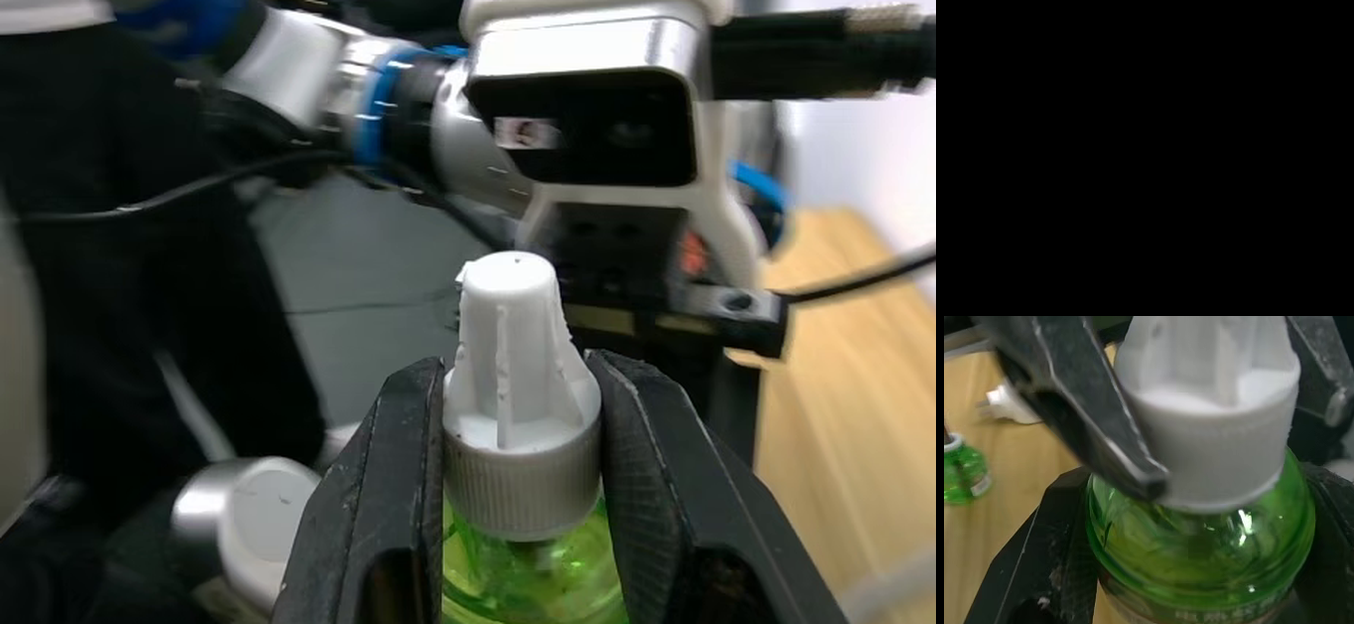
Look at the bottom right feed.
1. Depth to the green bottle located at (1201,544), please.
6.5 centimeters
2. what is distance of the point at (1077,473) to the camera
8.0 centimeters
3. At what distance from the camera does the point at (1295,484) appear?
7.0 centimeters
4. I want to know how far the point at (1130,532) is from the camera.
6.7 centimeters
